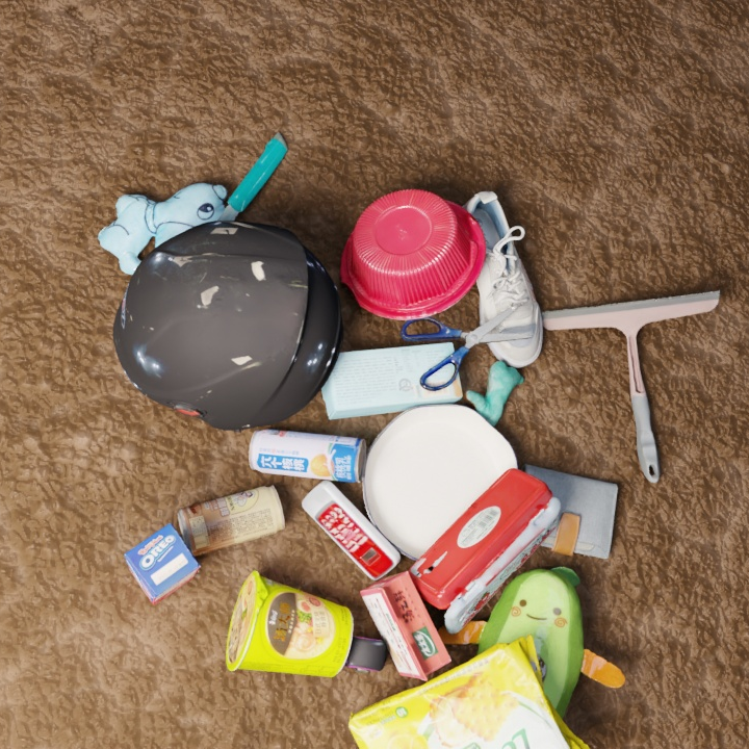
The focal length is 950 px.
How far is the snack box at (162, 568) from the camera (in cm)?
102.2
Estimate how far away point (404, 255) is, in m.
1.190
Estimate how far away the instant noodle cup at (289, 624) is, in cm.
109.1
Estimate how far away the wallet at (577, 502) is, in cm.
123.7
